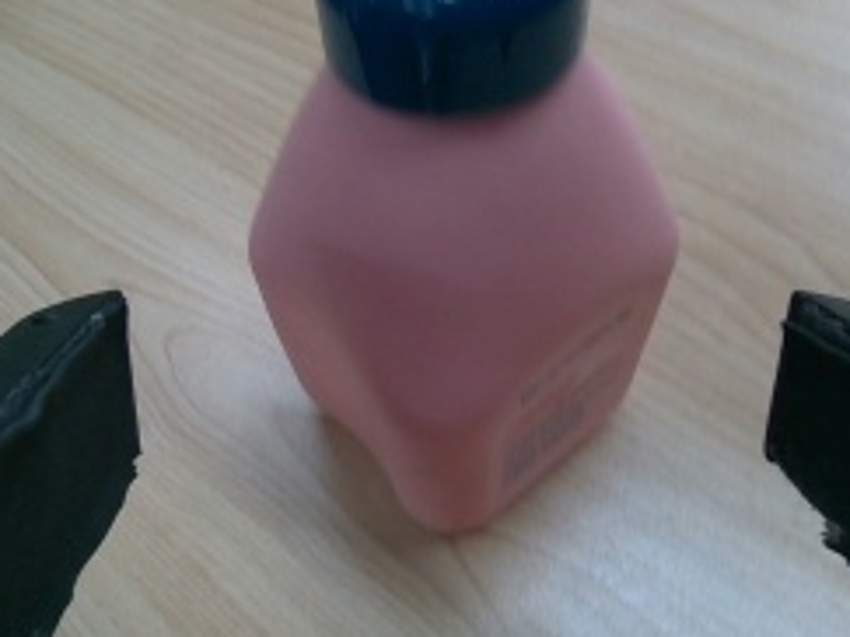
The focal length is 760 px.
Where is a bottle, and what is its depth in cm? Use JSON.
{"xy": [463, 232], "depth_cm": 11.4}
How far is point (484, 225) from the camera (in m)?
0.11
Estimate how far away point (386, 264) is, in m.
0.12
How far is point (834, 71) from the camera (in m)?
0.26
